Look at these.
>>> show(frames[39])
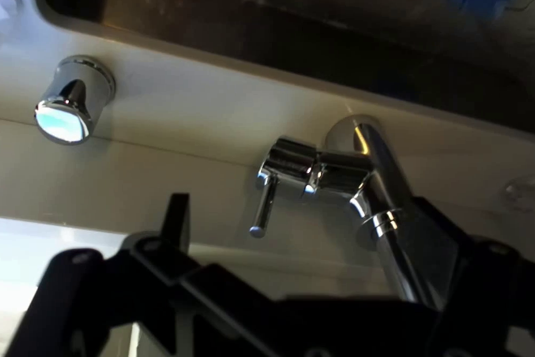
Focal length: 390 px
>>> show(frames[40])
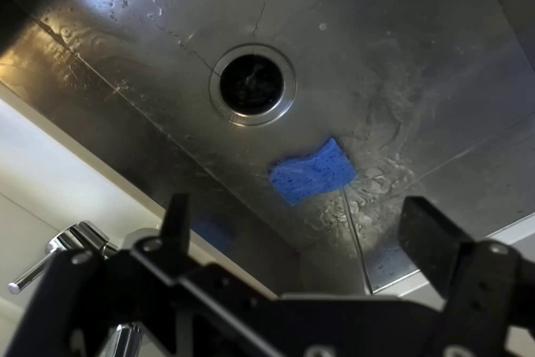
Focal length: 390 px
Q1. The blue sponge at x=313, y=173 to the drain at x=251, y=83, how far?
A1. 16.4 cm

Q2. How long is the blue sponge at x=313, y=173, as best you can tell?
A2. 11.5 cm

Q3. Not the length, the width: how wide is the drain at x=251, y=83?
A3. 11.4 cm

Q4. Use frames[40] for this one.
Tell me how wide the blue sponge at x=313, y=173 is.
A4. 6.2 cm

